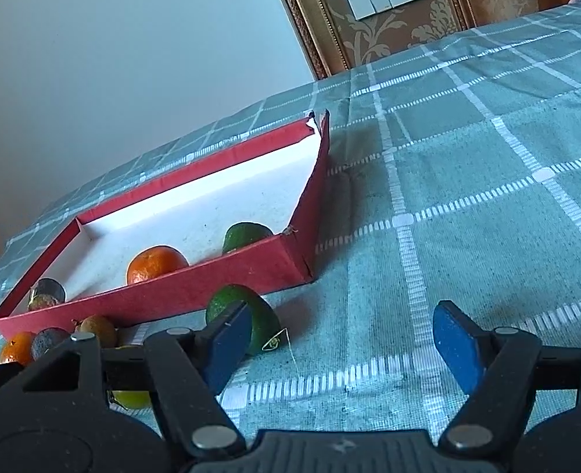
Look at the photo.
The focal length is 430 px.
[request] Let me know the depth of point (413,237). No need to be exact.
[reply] 24 cm
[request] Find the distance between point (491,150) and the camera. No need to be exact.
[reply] 28 cm
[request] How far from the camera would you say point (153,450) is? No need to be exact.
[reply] 6 cm
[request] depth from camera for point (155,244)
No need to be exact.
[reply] 39 cm
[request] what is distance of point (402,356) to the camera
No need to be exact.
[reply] 17 cm
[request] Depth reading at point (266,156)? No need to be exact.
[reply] 40 cm
